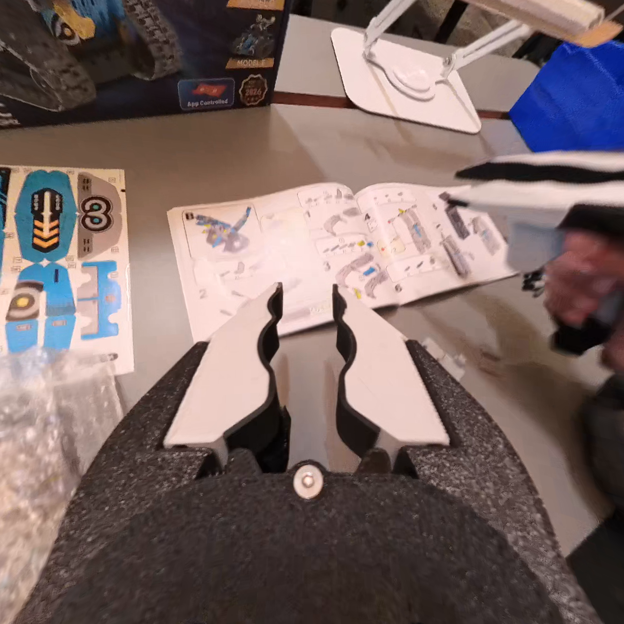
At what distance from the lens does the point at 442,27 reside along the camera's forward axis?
5.693ft

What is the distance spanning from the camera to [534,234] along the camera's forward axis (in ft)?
0.561

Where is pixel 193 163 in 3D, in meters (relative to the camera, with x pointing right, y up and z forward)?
(-0.108, 0.136, 0.240)

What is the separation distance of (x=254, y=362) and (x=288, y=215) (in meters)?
0.180

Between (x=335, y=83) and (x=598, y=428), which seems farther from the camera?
(x=335, y=83)

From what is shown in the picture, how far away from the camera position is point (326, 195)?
24.3cm

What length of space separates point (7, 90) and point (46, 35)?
50 mm

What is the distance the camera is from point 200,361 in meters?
0.084

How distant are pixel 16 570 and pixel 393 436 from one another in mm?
158

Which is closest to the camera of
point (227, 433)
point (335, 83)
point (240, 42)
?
point (227, 433)

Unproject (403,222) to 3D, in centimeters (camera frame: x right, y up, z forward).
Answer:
(9.4, 9.2, 26.8)

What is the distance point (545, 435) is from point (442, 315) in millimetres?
147

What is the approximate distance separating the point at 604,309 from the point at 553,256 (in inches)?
2.43

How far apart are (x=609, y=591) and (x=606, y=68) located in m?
0.689

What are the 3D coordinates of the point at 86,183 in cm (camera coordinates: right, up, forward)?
(-17.7, 10.1, 20.6)

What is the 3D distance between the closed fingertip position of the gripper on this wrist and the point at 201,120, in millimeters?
231

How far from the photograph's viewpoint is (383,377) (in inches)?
3.12

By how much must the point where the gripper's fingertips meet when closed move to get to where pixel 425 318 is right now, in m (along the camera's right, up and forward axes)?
(0.110, -0.021, 0.102)

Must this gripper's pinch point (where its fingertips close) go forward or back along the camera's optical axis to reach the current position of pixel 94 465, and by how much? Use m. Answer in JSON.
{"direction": "back", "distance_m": 0.094}

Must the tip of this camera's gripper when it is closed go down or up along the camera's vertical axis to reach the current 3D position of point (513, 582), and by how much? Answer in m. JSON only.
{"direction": "down", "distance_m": 0.056}

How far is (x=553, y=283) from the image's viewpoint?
0.682 feet

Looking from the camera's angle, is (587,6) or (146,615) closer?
(146,615)

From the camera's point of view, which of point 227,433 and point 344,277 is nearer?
point 227,433

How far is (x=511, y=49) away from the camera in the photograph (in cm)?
162.3

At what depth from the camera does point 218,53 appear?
0.222 meters

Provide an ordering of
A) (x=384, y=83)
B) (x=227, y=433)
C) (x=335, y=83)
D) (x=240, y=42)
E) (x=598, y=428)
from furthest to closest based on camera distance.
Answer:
(x=384, y=83) → (x=335, y=83) → (x=598, y=428) → (x=240, y=42) → (x=227, y=433)

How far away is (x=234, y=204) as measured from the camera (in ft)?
0.760
